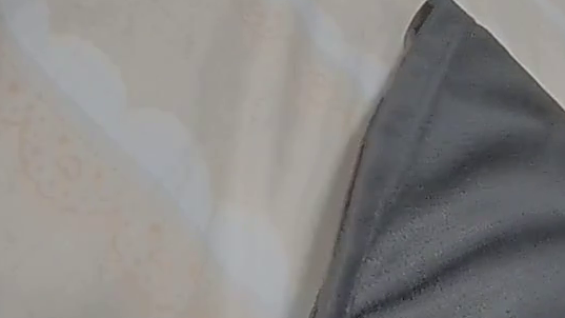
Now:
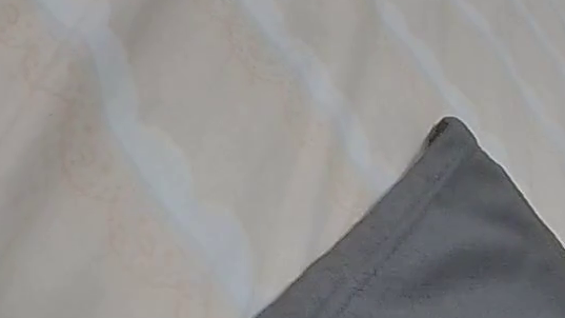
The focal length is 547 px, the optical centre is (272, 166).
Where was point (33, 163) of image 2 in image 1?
out of view
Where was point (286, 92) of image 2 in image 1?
out of view
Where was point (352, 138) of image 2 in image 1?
[321, 27]
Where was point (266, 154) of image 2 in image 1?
[214, 50]
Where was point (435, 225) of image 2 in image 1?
[432, 115]
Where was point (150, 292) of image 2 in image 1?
[76, 221]
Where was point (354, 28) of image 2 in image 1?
out of view
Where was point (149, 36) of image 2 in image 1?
out of view
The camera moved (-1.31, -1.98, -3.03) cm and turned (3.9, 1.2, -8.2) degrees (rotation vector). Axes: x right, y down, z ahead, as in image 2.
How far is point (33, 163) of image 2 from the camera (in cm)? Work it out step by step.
In image 1: out of view, so can't triangulate
Depth ≈ 13.4 cm
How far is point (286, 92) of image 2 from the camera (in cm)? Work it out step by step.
In image 1: out of view, so can't triangulate
Depth ≈ 19.6 cm
